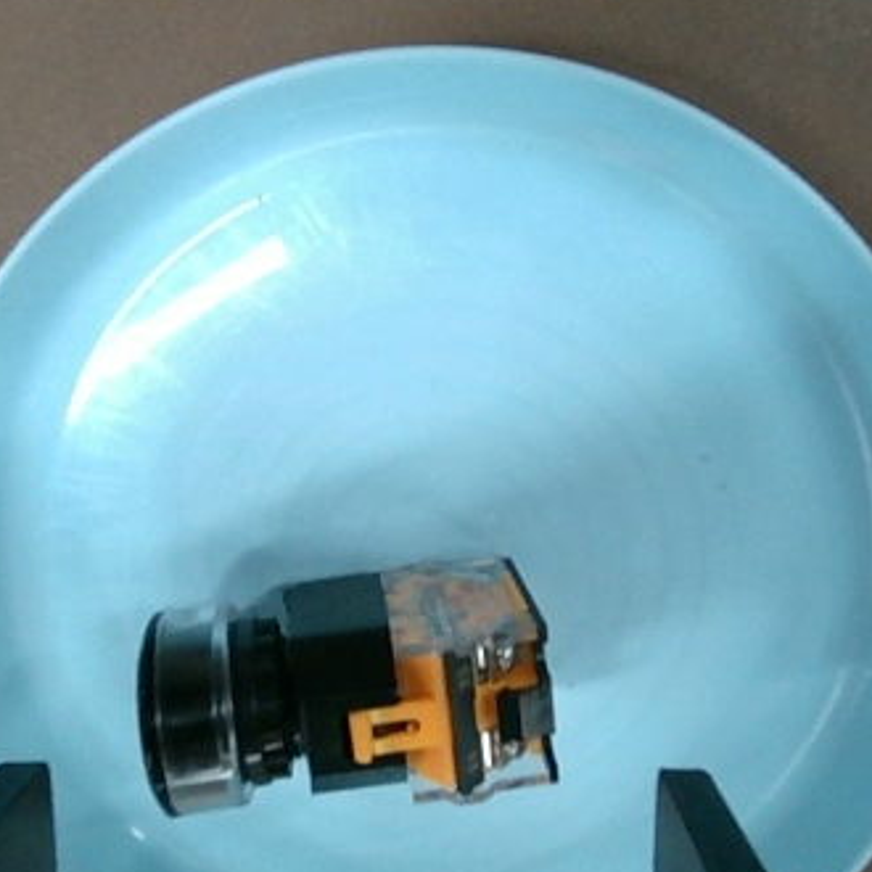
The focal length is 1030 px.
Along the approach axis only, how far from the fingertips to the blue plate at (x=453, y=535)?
0.032 m

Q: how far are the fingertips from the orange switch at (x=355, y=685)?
0.023 m

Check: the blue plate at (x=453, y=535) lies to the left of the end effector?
No

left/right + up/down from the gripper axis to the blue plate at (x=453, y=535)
0.017 m right, 0.041 m up

